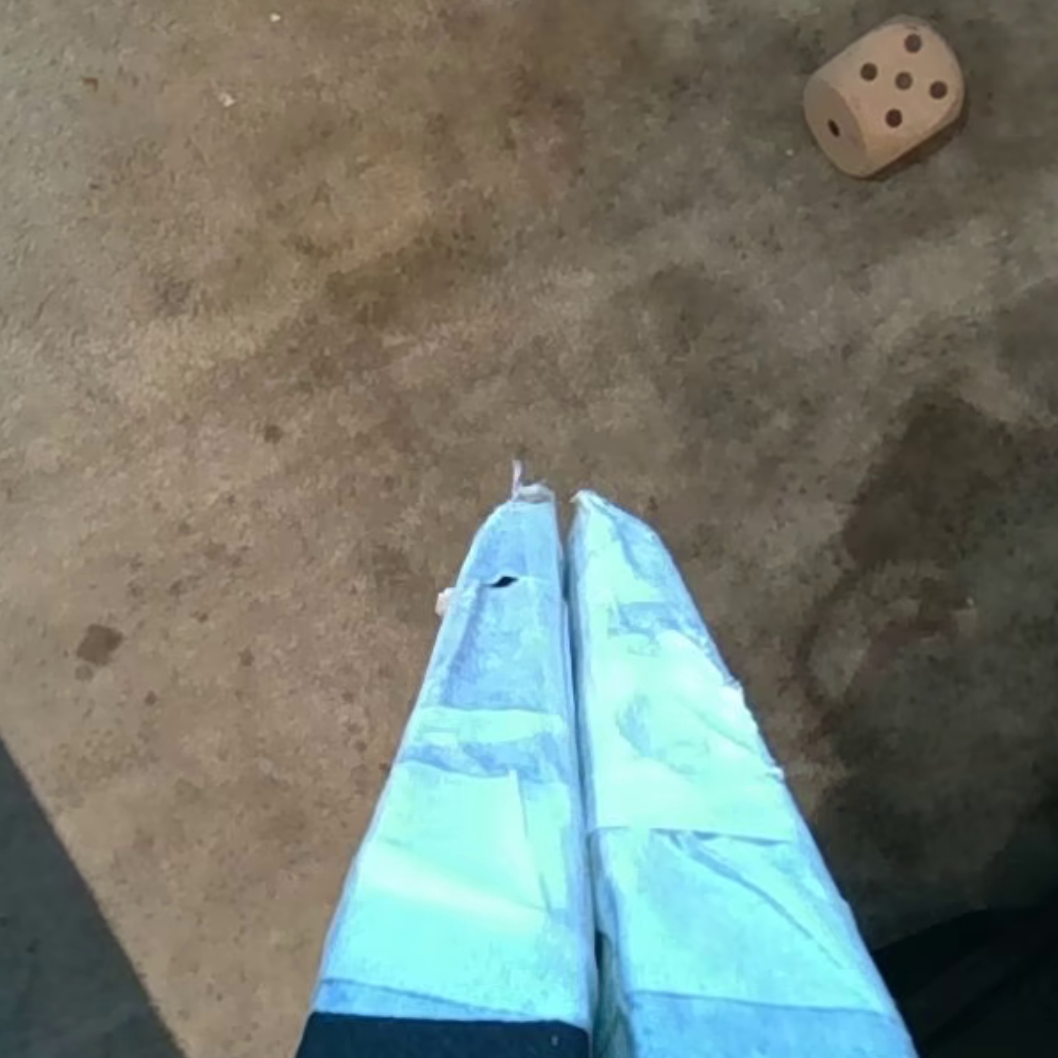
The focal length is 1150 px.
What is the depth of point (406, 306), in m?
0.554
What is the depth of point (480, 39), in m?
0.535
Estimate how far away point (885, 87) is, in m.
0.482
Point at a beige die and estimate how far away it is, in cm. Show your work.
Pixel: (885, 92)
Endpoints: (850, 44), (918, 145)
Size in the image = √((918 − 850)² + (145 − 44)²) = 122 px
True size ≈ 5.2 cm
Distance from the camera = focal length × true size ÷ size in the image = 1150 × 5.2 ÷ 122 = 49.0 cm
